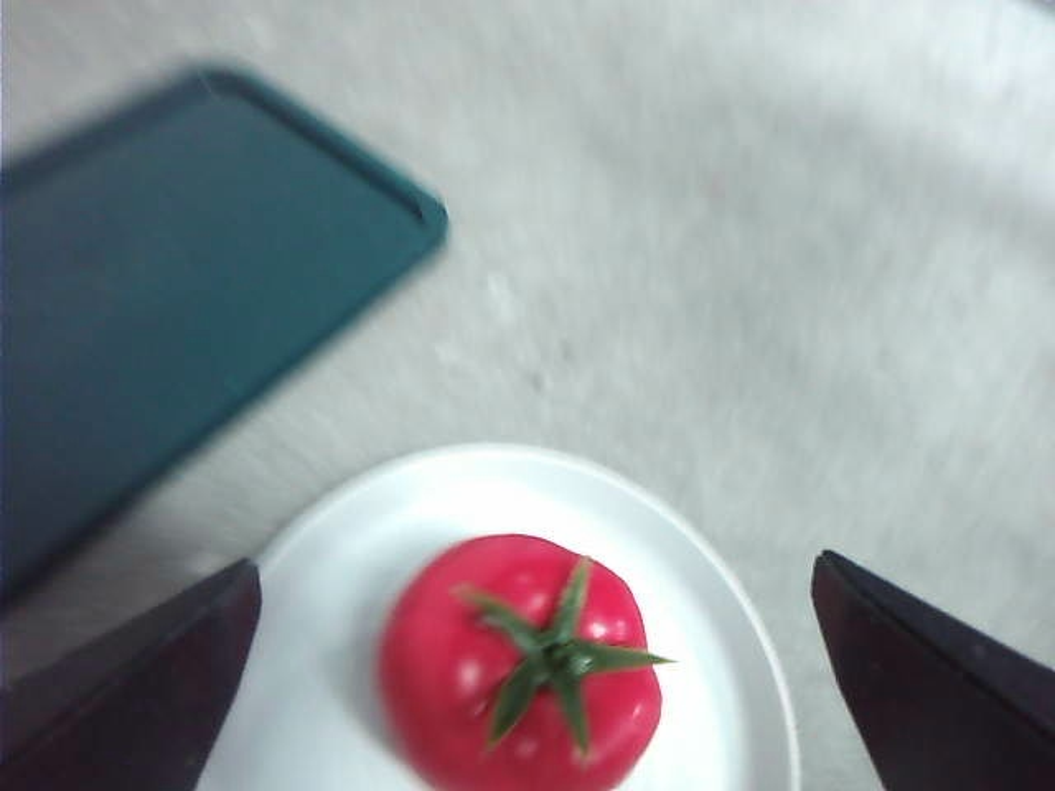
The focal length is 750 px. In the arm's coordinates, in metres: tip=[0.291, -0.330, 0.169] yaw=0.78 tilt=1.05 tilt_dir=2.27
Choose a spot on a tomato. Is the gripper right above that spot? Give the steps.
Tomato: at (511, 692)
Spot straight below the gripper: (495, 728)
Offset right in the picture ≈ 0.004 m
Offset up in the picture ≈ 0.007 m
Picture right, in the arm's axes = (cos(yaw), sin(yaw)) = (cos(0.78), sin(0.78)) = (0.711, 0.703)
Picture up, in the arm's axes = (-sin(yaw), cos(yaw)) = (-0.703, 0.711)
Move = offset right × picture right + offset up × picture up = 0.004 × (0.711, 0.703) + 0.007 × (-0.703, 0.711) = (-0.002, 0.008) m
Goal = tip + move = (0.291, -0.330) + (-0.002, 0.008) = (0.289, -0.322) m
Distance to move = √((-0.002)² + 0.008²) = 0.008 m
Lined up (within 0.02 m)? 0.008 < 0.02, so yes
